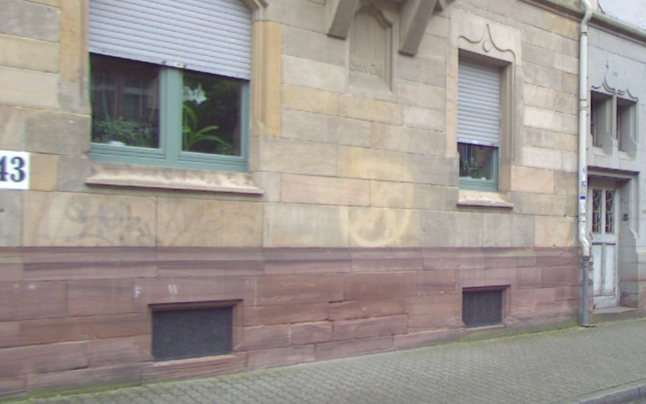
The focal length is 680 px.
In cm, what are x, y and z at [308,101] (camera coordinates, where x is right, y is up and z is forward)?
(-14, 103, 738)

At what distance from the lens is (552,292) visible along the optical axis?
31.2 ft

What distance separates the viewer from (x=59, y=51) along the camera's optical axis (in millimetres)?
6092

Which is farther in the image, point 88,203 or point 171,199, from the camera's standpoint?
point 171,199

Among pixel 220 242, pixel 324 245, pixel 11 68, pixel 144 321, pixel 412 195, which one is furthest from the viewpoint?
pixel 412 195

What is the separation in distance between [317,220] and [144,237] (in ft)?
6.10

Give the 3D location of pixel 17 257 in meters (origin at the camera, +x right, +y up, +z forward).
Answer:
(-2.42, -0.44, 5.81)

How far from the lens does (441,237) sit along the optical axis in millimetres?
8374

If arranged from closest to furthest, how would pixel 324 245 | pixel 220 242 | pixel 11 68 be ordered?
pixel 11 68 < pixel 220 242 < pixel 324 245

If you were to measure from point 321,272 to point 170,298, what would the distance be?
1.65 meters

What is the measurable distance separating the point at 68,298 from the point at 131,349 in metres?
0.69

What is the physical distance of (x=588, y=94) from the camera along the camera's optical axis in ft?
33.3

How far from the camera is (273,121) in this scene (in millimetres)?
7151

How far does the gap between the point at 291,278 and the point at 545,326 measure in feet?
13.9

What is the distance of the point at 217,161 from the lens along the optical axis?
7.08 m

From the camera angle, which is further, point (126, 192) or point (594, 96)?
point (594, 96)

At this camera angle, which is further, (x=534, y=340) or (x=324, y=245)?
(x=534, y=340)

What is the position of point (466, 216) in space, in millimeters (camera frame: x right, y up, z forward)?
(1858, -175, 8634)

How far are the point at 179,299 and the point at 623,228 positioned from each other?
26.1ft

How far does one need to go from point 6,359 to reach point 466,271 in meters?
5.18

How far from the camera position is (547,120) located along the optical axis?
9.62m

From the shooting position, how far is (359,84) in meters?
7.81

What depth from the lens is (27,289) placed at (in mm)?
5832
